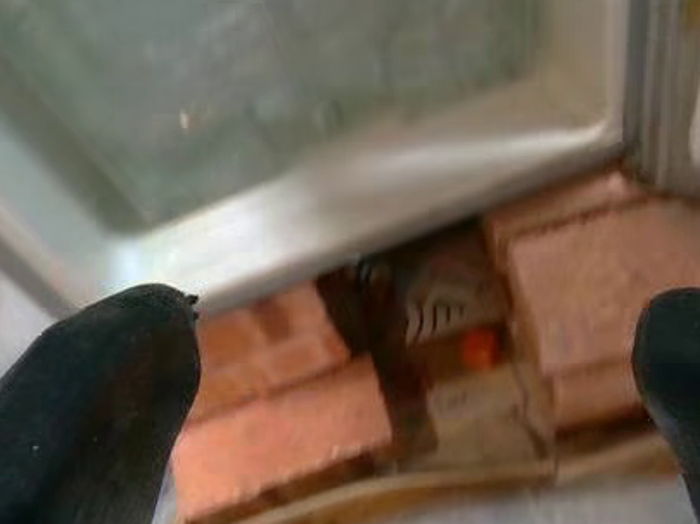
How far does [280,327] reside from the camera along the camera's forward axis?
2.000ft

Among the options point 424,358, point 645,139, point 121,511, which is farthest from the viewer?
point 424,358

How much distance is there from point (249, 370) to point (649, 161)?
14.84 inches

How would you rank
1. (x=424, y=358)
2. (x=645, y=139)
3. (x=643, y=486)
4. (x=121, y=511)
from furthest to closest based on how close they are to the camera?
(x=424, y=358) > (x=643, y=486) > (x=645, y=139) > (x=121, y=511)

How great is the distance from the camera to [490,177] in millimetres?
521

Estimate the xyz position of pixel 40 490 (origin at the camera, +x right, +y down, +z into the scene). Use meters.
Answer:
(-0.026, 0.019, 0.060)

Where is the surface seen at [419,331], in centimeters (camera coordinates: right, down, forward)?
(7.2, 7.2, 73.0)

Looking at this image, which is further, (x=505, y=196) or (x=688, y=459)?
(x=505, y=196)

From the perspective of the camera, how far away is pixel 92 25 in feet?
1.491

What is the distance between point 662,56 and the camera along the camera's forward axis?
41.6 cm

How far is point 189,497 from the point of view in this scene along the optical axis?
2.072 ft

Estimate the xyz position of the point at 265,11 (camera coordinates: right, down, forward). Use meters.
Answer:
(-0.056, -0.168, 0.480)

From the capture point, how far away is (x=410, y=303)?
75.3cm

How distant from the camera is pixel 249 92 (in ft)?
1.717

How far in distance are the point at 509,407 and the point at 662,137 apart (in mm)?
296

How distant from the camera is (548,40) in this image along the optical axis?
540 mm

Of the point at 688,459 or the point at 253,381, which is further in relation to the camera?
the point at 253,381

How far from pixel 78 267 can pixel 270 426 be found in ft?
0.775

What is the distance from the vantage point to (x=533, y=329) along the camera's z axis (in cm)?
50.4

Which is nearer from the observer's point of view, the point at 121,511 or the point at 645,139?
the point at 121,511

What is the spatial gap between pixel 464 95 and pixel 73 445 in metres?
0.538

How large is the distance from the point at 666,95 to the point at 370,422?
0.360 metres

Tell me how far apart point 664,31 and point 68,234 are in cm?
41.3
